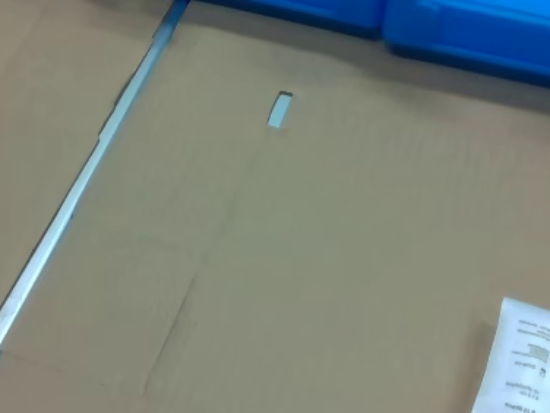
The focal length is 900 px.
The surface at [495, 325] and the surface at [98, 172] sit about 21.7 centimetres from each other.
The surface at [120, 69] sits deeper in the scene than the surface at [495, 325], by 8.8 centimetres.
Comparing the surface at [420, 123] and the surface at [196, 381], the more distant object is the surface at [420, 123].
Seen from the camera, the surface at [120, 355] lies at a depth of 41.9 centimetres.
The range from the camera to the surface at [98, 172] is 48.0 centimetres.
From the surface at [120, 69] to the surface at [120, 355] it is 18.3 centimetres.
